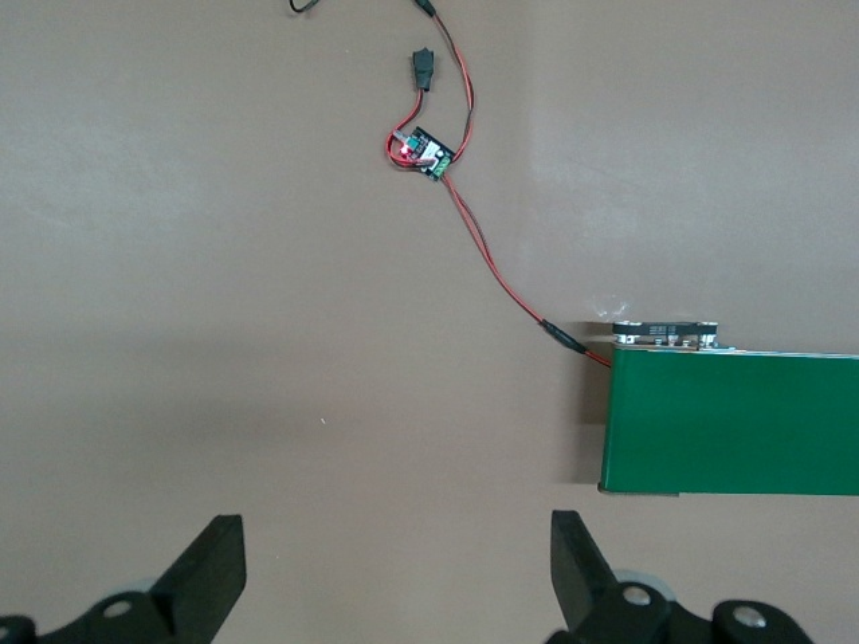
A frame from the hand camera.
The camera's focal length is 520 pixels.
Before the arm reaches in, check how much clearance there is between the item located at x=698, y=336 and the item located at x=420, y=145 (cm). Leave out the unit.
22.9

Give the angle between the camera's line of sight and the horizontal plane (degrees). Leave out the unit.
82

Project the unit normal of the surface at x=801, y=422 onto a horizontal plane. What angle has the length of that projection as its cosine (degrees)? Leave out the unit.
88

